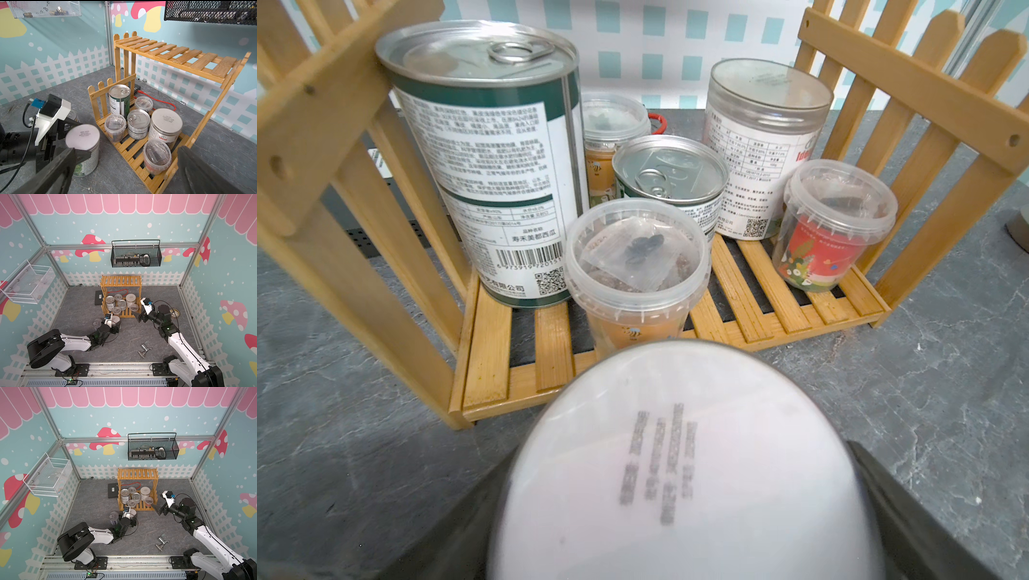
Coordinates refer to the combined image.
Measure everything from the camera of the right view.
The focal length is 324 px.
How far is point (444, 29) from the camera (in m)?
0.14
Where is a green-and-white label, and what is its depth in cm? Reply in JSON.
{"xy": [494, 165], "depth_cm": 13.2}
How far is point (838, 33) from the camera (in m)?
0.25
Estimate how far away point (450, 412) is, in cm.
15.5
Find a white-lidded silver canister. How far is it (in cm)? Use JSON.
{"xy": [684, 472], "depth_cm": 7.1}
